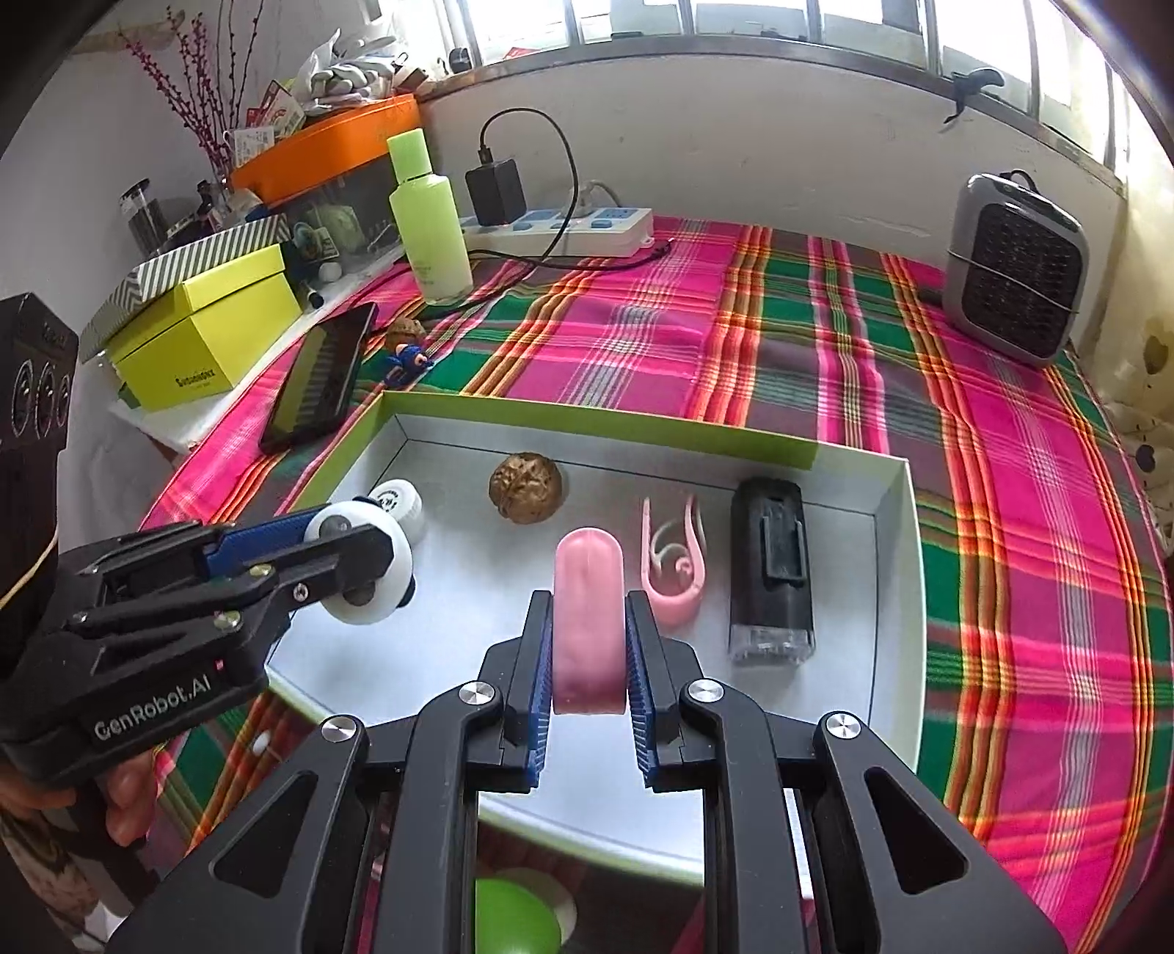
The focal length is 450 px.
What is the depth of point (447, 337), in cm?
30.3
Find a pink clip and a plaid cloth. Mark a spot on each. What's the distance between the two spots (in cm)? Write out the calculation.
Pink clip: at (679, 607), depth ≈ 14.1 cm
Plaid cloth: at (629, 346), depth ≈ 26.0 cm
Offset across the image ≈ 12.5 cm
Depth offset = 26.0 - 14.1 = 11.9 cm
Total distance = √(offset across the image² + depth offset²) = √(12.5² + 11.9²) = 17.3 cm
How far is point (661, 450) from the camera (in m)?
0.178
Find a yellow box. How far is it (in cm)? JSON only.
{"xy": [210, 336], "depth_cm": 30.7}
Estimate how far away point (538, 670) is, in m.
0.088
